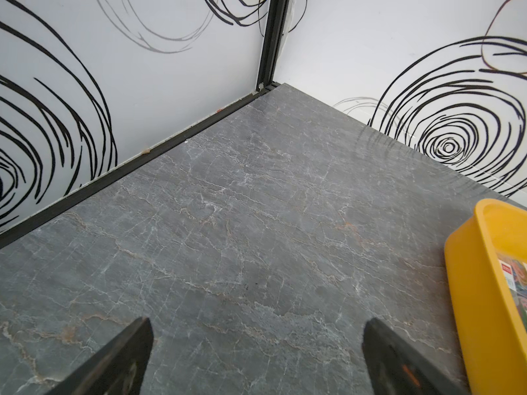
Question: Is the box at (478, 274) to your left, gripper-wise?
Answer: no

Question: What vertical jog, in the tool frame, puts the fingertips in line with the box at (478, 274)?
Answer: 7.4 cm down

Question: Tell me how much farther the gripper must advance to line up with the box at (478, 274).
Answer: about 10.3 cm

